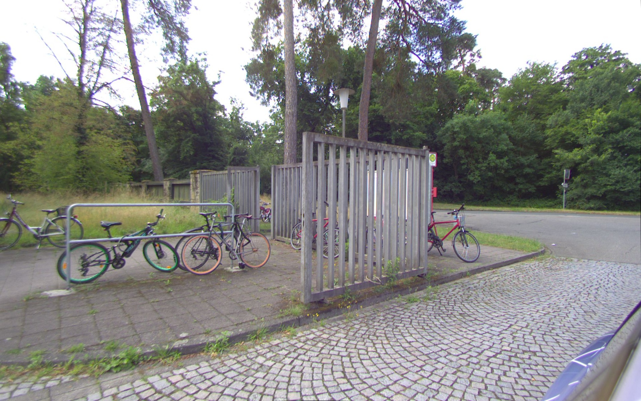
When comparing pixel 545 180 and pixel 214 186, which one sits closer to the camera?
pixel 214 186

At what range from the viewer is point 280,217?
9.59 metres

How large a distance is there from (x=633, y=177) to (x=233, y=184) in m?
39.8

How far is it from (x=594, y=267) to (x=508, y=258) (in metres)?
1.74

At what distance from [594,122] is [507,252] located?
3834 cm

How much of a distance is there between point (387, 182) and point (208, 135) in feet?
150

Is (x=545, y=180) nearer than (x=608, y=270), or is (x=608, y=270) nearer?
(x=608, y=270)

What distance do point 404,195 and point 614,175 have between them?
39.5m

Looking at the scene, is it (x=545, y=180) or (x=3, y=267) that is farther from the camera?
(x=545, y=180)

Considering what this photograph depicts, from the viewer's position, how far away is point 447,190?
42.7 meters

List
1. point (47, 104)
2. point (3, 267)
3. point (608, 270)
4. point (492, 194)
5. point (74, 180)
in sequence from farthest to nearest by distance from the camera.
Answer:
point (492, 194), point (74, 180), point (47, 104), point (608, 270), point (3, 267)

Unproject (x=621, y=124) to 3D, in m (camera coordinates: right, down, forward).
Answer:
(31.14, -7.12, 33.86)

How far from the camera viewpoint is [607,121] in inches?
1330

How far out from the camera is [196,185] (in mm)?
14835

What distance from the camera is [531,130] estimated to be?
40.2m

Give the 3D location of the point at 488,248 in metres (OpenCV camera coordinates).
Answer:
(4.86, 1.40, 9.33)

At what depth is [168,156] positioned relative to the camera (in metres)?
46.7

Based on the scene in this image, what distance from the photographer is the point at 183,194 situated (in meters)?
18.3

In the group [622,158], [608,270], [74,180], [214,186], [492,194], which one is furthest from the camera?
[492,194]

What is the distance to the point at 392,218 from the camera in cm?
523

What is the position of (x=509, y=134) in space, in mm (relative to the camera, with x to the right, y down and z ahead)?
(24854, -7645, 42549)

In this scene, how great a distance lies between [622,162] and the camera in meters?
33.6

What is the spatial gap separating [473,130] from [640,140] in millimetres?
14961
